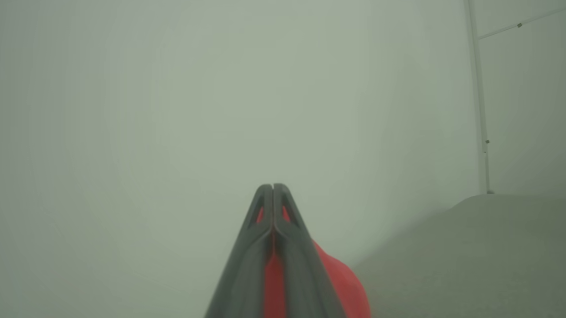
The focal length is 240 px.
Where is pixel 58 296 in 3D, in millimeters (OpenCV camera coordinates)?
(-415, 255, 405)

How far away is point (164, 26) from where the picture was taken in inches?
20.72

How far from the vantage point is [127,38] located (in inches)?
19.26

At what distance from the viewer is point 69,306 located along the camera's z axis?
412 mm

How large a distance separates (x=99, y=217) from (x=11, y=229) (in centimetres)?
13.4

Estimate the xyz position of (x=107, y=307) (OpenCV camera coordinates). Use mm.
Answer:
(-352, 298, 446)

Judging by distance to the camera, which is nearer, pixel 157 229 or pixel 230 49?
pixel 157 229

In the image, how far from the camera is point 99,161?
1.494 ft

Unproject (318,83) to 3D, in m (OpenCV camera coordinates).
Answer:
(0.106, -0.225, 0.738)

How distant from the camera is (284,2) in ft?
2.239

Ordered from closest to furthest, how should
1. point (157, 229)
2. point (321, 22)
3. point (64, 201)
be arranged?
point (64, 201)
point (157, 229)
point (321, 22)

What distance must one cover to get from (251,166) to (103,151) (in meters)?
0.322

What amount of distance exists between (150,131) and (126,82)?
0.350 ft

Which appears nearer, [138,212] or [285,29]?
[138,212]

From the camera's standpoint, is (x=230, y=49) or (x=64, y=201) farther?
(x=230, y=49)

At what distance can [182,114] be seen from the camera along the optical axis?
1.782 ft

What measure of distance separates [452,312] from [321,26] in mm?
795

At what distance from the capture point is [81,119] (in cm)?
44.2

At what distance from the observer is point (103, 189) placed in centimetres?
45.7

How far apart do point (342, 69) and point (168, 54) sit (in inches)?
19.78

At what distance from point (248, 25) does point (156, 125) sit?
34.2 centimetres

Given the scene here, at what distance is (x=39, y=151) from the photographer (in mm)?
406

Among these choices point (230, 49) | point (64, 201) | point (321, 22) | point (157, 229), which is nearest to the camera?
point (64, 201)
